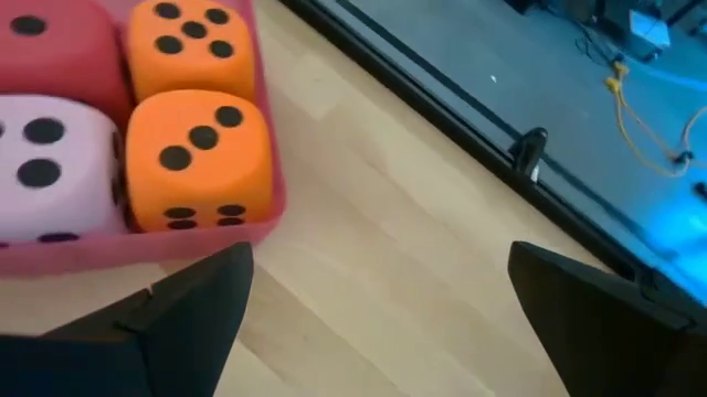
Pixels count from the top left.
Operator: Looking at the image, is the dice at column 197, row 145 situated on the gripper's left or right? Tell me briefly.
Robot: The dice at column 197, row 145? left.
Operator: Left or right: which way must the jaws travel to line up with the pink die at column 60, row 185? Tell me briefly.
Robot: My answer: left.
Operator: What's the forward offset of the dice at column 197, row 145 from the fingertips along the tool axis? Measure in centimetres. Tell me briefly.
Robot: Approx. 10.9 centimeters.
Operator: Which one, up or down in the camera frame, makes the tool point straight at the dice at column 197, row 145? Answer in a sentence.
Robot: Camera frame says up.
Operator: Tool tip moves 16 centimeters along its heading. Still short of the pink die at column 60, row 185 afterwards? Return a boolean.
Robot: false
